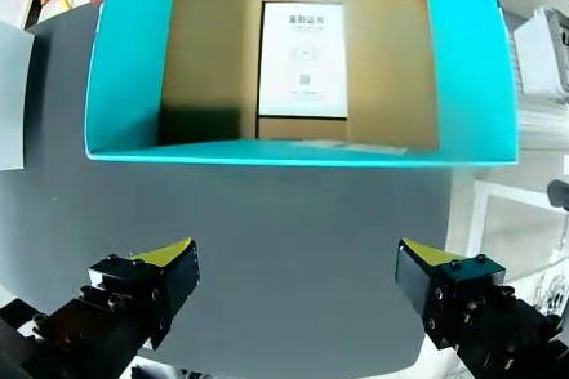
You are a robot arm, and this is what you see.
**Question:** Tell me how wide the white sheet at (301, 58) is. I need it in centimetres.
**Answer:** about 11.1 cm

